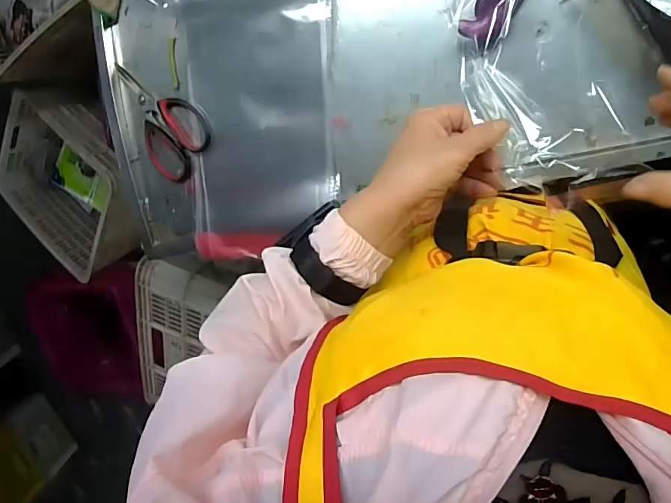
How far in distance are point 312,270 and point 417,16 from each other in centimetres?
29.7

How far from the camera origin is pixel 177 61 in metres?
0.538

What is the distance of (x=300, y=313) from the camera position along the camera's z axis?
14.09 inches

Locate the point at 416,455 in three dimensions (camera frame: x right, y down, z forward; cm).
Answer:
(2.7, 7.9, 16.6)

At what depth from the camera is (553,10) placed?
15.96 inches

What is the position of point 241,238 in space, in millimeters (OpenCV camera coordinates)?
(-119, -15, 575)

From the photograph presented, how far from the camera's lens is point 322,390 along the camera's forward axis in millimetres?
227

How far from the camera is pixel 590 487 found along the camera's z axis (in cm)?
15.9

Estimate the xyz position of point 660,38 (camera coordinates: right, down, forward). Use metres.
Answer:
(0.335, -0.227, 0.364)

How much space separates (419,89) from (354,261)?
22.8cm

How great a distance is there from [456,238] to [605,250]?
13.4 centimetres

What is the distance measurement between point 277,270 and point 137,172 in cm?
36.9

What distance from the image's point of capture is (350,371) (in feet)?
0.740

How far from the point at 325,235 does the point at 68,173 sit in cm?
196.6

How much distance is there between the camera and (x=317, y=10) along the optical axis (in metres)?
0.468

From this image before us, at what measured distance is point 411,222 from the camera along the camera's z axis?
1.198 feet

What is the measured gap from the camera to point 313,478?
19.1 centimetres
